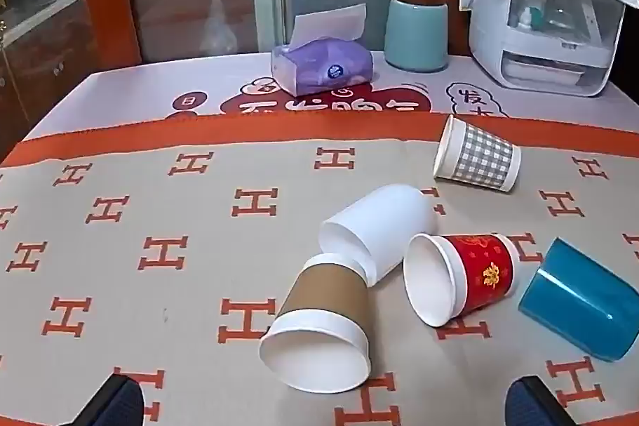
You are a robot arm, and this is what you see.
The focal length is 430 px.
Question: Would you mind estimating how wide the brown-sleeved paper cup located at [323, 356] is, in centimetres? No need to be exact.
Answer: 6 cm

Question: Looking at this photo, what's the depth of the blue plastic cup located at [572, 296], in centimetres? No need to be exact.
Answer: 29 cm

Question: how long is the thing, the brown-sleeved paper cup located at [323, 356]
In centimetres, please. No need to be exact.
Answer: 10 cm

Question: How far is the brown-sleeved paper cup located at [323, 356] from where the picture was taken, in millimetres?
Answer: 307 mm

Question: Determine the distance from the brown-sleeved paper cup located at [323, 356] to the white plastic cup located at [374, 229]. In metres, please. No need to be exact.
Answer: 0.11 m

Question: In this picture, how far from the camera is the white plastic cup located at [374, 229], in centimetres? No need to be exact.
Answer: 33 cm

